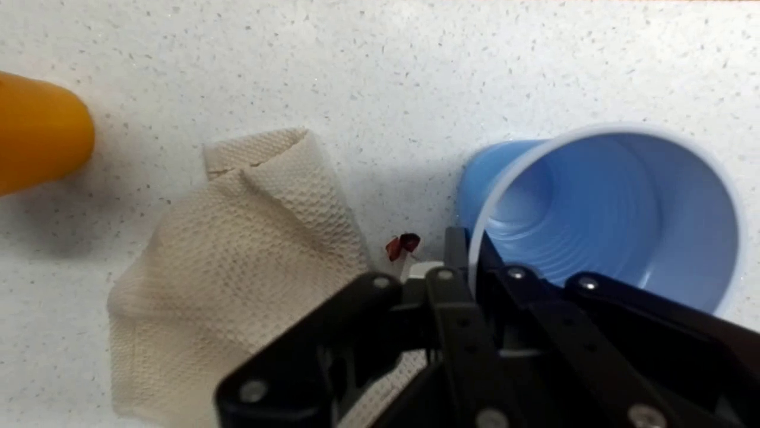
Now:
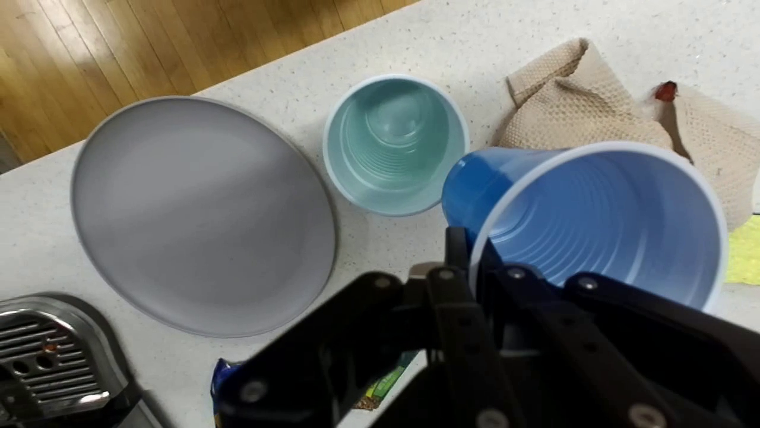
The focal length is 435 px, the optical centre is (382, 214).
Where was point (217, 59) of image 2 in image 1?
hidden
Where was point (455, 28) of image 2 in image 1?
[151, 50]
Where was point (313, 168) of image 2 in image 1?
out of view
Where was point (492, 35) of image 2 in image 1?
[198, 80]
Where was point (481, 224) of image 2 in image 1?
moved
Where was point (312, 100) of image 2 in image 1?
out of view
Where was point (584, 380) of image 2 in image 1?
on the gripper
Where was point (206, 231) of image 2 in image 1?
out of view
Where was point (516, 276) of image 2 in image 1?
on the gripper
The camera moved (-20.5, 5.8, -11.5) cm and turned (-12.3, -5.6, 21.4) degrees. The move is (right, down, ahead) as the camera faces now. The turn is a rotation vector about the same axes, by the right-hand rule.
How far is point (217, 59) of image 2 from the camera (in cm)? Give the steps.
Match in image 1: hidden, so can't triangulate
Depth by eye: about 110.2 cm
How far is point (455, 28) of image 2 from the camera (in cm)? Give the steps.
Match in image 1: (151, 50)
Lens distortion: small
Corrected for the turn = (151, 50) rotated by (12.3, 5.6, -21.4) degrees = (124, 43)
Disparity in x = 124 - 455 = -331 px
Pixels from centre = 124 - 382 = -258 px
Depth = (focal length * move right - pixels from centre * move ahead) / disparity = (435 * (-20.5) - (-258) * (-11.5)) / (-331) = (-8917.5 - 2967) / (-331) = -11884.5 / (-331) = 35.9 cm
